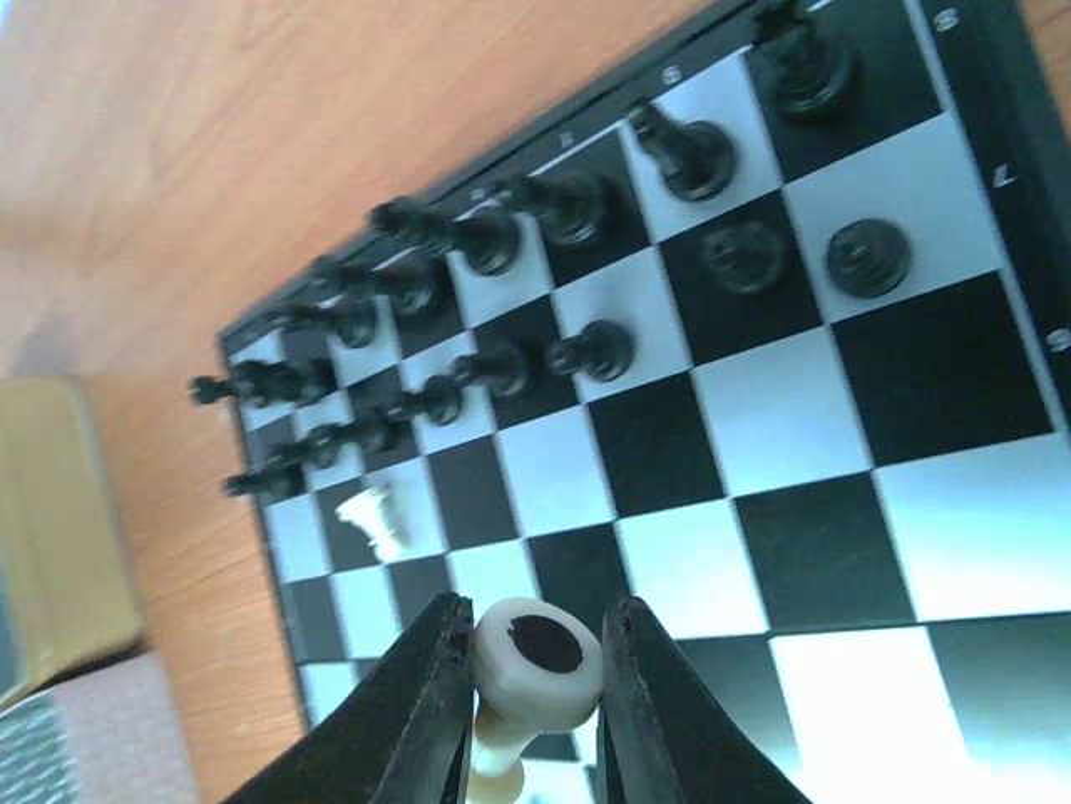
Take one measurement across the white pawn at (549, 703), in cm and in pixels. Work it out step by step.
Real size ≈ 1.6 cm
Edges: (480, 700), (595, 705)
Size in pixels = √((595 − 480)² + (705 − 700)²) = 115 px
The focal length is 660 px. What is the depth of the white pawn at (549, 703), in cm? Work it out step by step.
Distance = focal length × real size / size in pixels = 660 × 1.6 / 115 = 9.2 cm
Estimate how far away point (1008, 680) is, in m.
0.124
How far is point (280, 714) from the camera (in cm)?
30.1
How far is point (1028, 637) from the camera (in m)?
0.121
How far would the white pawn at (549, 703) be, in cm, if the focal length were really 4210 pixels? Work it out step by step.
Distance = focal length × real size / size in pixels = 4210 × 1.6 / 115 = 58.6 cm
